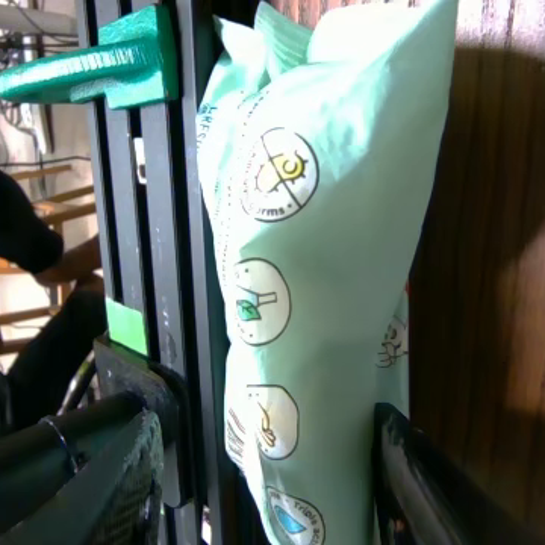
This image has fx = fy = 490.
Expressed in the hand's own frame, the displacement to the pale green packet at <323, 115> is 0.01 m to the right, 0.06 m up and 0.00 m forward.
